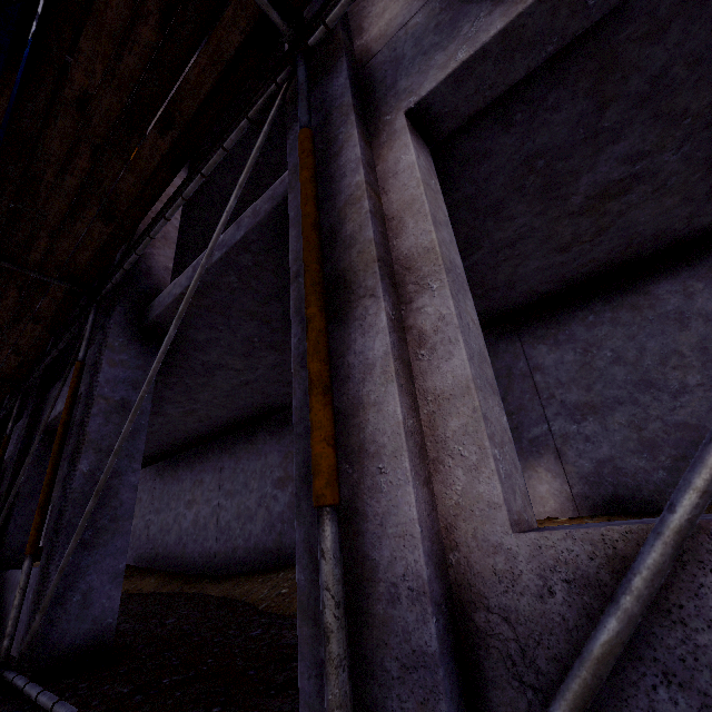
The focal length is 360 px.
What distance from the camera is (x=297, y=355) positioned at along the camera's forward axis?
1843mm

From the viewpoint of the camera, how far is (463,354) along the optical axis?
1.40m

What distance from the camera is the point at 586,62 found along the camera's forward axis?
236 centimetres

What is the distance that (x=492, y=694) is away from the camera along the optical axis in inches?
41.0

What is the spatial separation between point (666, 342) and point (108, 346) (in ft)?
22.0

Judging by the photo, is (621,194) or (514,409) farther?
(514,409)

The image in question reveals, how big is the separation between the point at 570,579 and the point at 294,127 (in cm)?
302

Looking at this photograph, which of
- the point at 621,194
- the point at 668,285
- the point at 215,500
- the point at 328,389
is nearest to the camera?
the point at 328,389

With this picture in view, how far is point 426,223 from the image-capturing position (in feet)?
5.65

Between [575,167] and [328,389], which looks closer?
[328,389]

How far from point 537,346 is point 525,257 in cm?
153

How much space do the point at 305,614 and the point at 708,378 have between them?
4.77 meters

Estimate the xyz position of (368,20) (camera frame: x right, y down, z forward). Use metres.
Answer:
(0.10, -2.50, 2.66)

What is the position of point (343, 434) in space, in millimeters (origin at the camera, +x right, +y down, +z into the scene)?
(-54, 329, 1491)

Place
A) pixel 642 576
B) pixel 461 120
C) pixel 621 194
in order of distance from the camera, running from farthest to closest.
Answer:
pixel 621 194
pixel 461 120
pixel 642 576

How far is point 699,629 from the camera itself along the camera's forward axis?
82cm

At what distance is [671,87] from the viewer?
8.39ft

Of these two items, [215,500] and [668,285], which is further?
[215,500]

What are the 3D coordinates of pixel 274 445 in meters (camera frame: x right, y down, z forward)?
(-1.91, 2.09, 8.30)

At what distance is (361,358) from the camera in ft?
5.07

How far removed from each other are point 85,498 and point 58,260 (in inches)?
107

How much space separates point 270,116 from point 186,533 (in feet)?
34.3

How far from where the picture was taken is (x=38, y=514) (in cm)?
354
